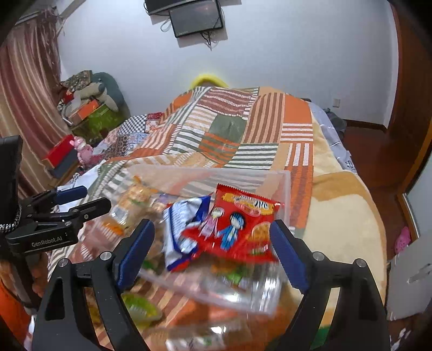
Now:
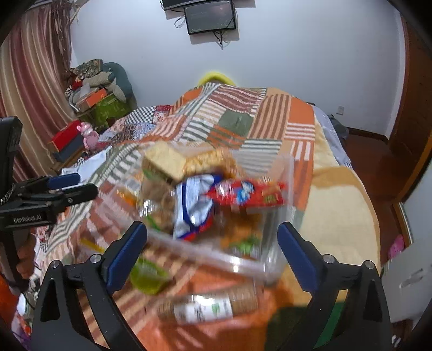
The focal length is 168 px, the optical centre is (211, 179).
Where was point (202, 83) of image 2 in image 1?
[192, 87]
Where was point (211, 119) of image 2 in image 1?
[201, 127]
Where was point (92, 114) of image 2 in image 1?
[86, 126]
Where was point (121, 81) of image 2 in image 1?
[112, 91]
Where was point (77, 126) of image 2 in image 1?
[70, 141]
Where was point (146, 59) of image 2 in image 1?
[135, 66]
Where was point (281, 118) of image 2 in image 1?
[275, 119]
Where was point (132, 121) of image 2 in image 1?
[124, 131]
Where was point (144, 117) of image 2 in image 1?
[136, 127]
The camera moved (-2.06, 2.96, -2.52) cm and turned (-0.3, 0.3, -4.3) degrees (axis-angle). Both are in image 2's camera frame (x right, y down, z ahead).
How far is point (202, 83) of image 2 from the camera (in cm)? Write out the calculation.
Same point in image 1: (192, 87)
Lens distortion: too large to triangulate
Estimated depth ≈ 134.2 cm
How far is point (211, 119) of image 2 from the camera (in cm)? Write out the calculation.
Same point in image 1: (201, 127)
Lens distortion: small
Corrected for the turn = (201, 127) rotated by (0.3, -0.3, 4.3) degrees = (204, 125)
Parallax in x = 204 - 211 = -7 px, too small to triangulate
Estimated depth ≈ 54.4 cm
